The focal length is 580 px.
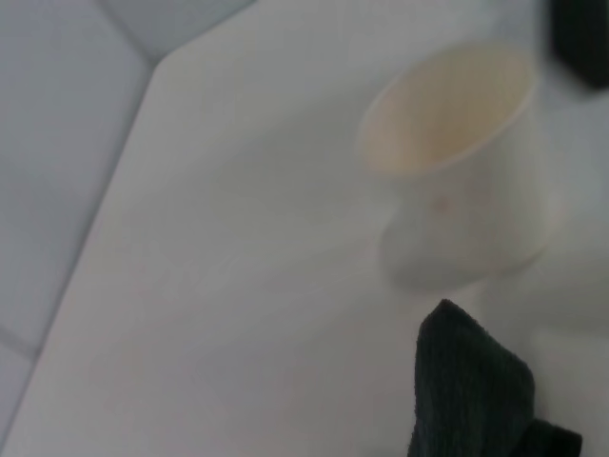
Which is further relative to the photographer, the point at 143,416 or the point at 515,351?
the point at 143,416

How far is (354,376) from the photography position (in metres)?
0.274

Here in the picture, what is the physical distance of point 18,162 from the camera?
463 millimetres

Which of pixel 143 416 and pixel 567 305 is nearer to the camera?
pixel 567 305

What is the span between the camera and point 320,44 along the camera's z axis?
0.500 m

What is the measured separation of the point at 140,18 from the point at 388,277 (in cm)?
50.0

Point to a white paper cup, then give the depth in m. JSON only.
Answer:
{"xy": [457, 161], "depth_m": 0.211}

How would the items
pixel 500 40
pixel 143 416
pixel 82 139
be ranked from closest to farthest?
pixel 143 416
pixel 500 40
pixel 82 139

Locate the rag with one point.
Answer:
(476,389)

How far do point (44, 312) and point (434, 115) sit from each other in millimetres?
329

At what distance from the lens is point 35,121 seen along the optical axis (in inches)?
19.36

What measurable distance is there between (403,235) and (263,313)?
0.092m

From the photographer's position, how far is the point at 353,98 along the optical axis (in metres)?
0.420

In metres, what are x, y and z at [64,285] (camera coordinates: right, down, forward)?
(-0.186, 0.043, 0.464)

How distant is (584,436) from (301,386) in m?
0.128

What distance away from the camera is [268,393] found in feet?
0.969

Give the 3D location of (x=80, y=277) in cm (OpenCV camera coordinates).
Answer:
(-17.6, 3.8, 47.1)

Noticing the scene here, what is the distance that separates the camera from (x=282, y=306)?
0.329 m

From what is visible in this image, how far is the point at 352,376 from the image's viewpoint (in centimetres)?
27.5
